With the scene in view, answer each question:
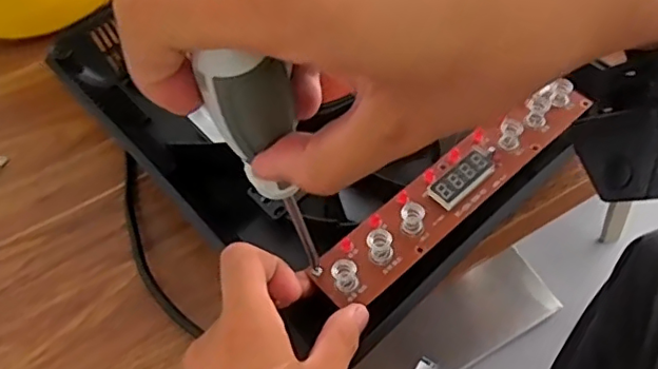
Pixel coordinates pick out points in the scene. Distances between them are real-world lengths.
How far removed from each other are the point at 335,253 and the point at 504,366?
84.0 cm

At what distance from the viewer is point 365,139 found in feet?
0.584

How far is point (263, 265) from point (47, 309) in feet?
0.620

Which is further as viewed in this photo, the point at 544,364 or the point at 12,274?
the point at 544,364

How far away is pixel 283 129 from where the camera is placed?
0.197 metres

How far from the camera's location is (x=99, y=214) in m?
0.432

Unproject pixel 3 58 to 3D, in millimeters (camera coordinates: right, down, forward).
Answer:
(-289, -113, 549)

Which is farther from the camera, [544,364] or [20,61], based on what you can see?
[544,364]

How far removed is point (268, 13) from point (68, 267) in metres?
0.321

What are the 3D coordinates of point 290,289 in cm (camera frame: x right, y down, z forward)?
(-1.9, 5.2, 29.9)

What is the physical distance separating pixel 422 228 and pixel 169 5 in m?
0.222

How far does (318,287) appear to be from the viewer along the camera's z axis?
32.8 centimetres

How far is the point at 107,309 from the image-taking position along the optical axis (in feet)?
1.287

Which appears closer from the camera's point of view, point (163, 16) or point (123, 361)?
point (163, 16)

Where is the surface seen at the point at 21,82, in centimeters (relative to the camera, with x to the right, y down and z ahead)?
(-26.2, -8.7, 52.6)

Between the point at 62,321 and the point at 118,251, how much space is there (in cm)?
5.5

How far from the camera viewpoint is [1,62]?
546mm

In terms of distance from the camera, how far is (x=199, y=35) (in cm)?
15.2

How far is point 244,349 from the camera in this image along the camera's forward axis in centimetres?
24.4

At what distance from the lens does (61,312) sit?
1.291 feet

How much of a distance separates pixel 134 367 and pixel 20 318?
0.281ft

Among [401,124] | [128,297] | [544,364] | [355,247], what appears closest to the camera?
[401,124]

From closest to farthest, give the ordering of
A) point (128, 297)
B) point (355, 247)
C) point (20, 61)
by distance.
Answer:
point (355, 247), point (128, 297), point (20, 61)
